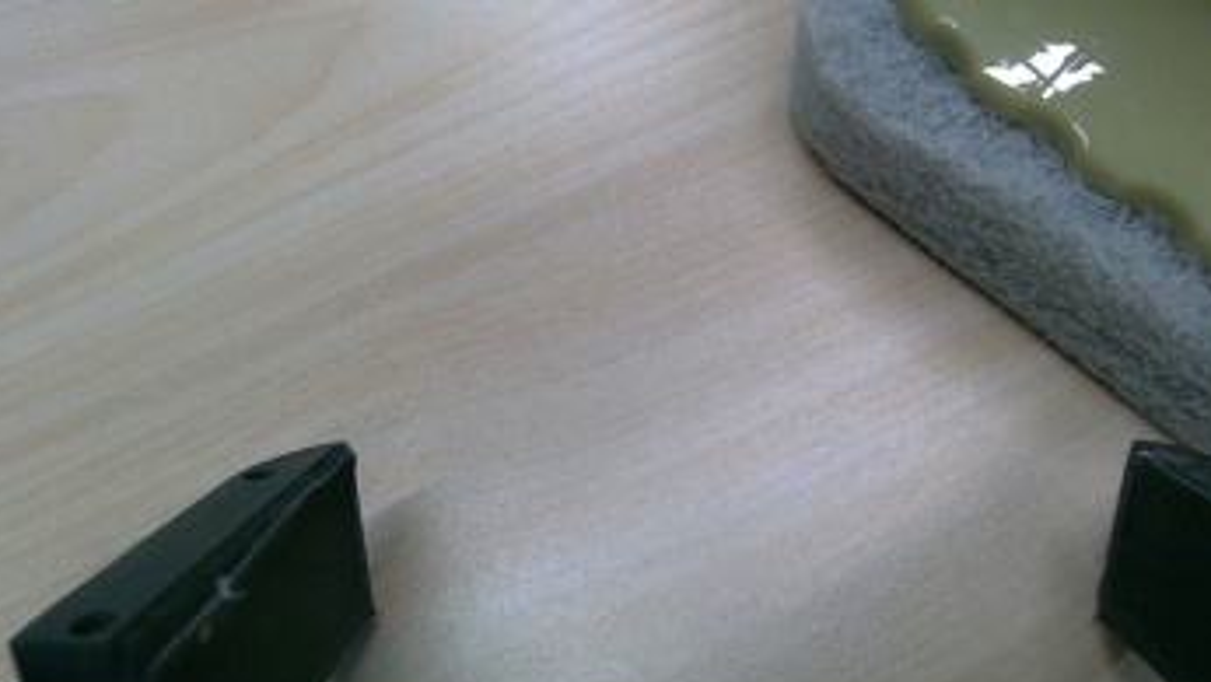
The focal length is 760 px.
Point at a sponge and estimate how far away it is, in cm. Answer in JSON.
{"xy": [1195, 341], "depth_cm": 9.3}
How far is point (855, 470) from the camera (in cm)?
10.4
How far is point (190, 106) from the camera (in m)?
0.13
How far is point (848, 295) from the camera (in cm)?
11.5
